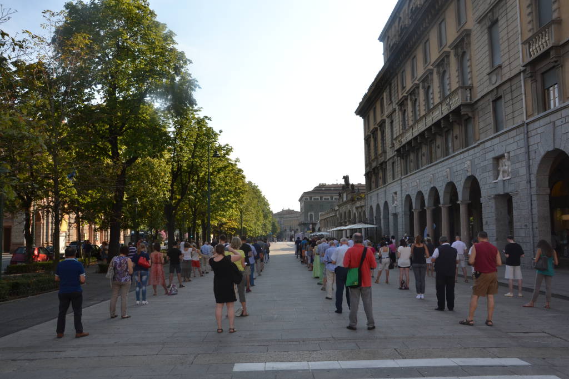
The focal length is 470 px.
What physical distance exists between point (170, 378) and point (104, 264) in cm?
2208

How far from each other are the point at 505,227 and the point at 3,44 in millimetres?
22062

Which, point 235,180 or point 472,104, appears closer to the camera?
point 472,104

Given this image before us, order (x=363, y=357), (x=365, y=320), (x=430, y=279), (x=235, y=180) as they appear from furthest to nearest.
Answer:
(x=235, y=180)
(x=430, y=279)
(x=365, y=320)
(x=363, y=357)

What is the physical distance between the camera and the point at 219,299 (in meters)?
8.89

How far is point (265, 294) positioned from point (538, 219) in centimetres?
1223

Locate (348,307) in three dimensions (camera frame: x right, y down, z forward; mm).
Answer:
(1595, 2920, 11781)

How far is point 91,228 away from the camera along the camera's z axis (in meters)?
59.9

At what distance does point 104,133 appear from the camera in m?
24.1

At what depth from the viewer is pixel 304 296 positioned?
14492mm

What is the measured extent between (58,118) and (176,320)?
11882 millimetres

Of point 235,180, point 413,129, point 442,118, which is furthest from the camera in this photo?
point 235,180

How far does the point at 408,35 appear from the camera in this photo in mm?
35531

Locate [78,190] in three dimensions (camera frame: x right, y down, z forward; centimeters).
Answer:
(-902, 4, 2078)

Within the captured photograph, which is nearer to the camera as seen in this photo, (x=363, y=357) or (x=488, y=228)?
(x=363, y=357)

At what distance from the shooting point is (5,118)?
9.23 m

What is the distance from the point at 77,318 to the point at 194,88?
1940cm

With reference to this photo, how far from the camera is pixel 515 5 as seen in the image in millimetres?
21203

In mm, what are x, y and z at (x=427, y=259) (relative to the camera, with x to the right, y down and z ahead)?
(6299, 3082, 20953)

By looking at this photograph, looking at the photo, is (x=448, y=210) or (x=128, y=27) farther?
(x=448, y=210)

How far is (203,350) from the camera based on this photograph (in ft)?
24.6

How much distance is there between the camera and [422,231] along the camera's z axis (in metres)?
37.4

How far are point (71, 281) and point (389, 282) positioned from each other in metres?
13.0
